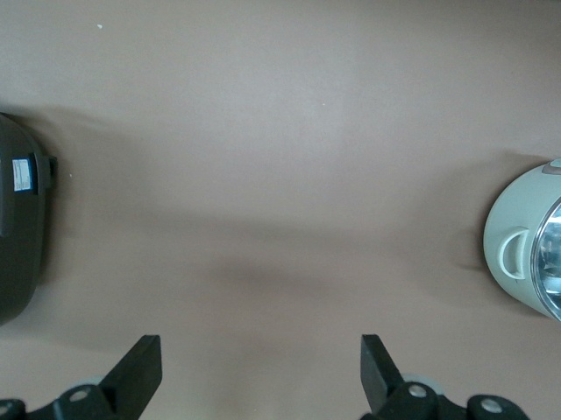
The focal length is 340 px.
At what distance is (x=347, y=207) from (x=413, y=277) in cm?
17.4

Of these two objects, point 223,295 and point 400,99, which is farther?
point 223,295

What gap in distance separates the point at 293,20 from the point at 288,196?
27.6cm

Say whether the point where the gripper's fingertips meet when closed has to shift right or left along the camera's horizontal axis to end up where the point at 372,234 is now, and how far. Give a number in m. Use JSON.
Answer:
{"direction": "right", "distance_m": 0.163}

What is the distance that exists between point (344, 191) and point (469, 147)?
0.218m

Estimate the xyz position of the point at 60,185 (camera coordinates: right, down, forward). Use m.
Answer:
(-0.378, -0.047, 0.572)

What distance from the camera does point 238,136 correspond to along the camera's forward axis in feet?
1.824

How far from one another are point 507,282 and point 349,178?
0.967 feet

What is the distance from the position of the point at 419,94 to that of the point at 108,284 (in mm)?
623

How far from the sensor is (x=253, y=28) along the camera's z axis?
1.728ft

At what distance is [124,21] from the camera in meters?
0.526

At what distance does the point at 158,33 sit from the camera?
20.83 inches

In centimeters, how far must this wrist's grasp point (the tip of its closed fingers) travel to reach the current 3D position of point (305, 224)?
42.2

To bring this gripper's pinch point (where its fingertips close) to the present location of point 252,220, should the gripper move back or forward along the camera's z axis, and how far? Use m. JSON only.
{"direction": "forward", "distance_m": 0.416}

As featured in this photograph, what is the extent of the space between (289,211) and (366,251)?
0.152m

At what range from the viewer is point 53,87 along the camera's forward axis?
544 millimetres

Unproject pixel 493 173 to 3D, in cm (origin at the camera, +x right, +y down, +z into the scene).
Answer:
(35.3, -6.7, 56.4)

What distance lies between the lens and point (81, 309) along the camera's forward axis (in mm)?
611

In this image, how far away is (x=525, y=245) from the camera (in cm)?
46.3

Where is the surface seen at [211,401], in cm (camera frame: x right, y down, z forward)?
(-13.6, 35.7, 64.1)

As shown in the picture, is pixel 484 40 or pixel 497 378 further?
pixel 497 378

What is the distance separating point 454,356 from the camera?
0.622 metres

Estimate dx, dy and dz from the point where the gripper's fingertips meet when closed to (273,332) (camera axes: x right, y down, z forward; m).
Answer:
(-0.008, 0.153, 0.451)

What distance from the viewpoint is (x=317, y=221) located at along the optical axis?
58.0 cm
